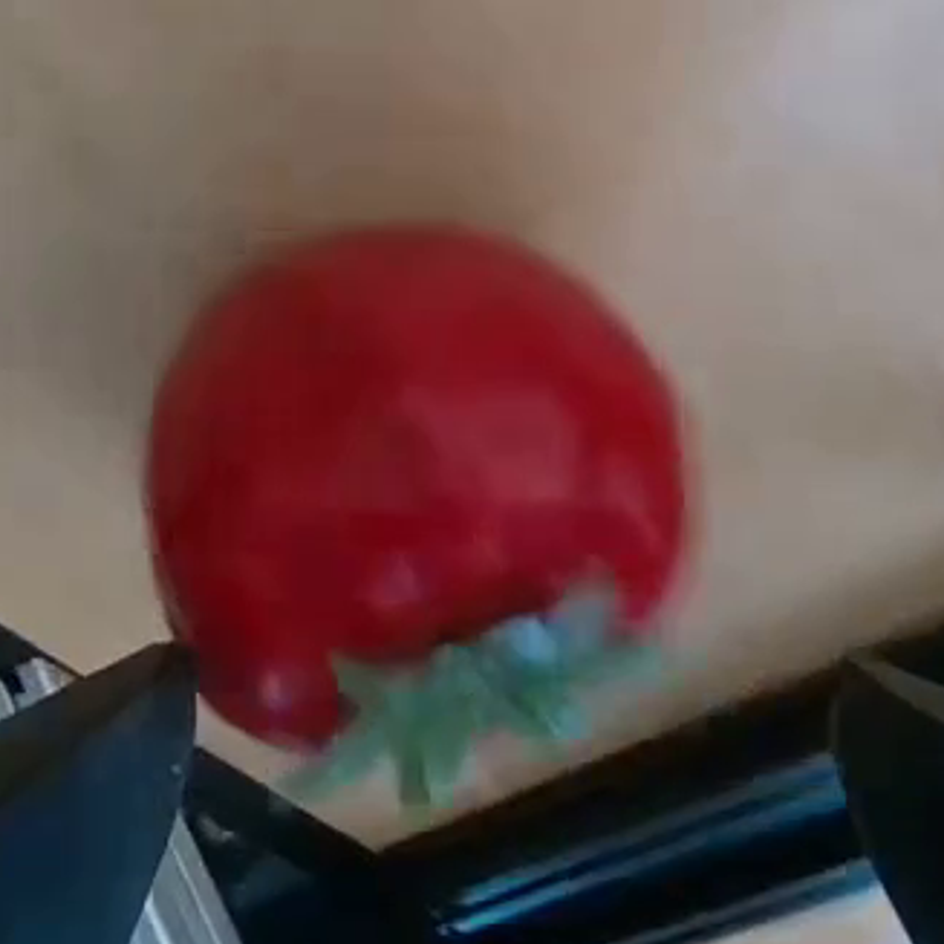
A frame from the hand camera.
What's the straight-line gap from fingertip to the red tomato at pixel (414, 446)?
30 millimeters
